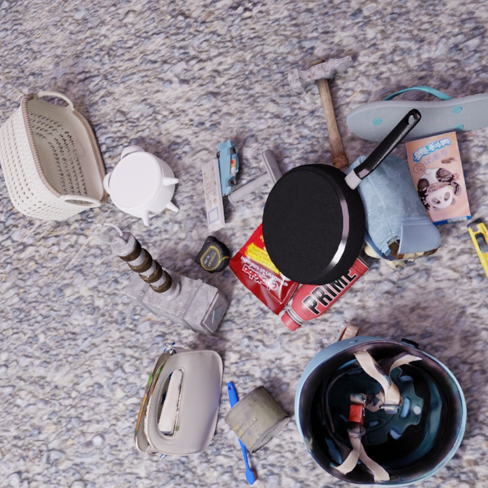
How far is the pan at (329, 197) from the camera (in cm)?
99.0
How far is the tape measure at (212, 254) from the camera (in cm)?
117.8
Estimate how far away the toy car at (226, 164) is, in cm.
119.4
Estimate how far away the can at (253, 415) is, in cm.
107.2
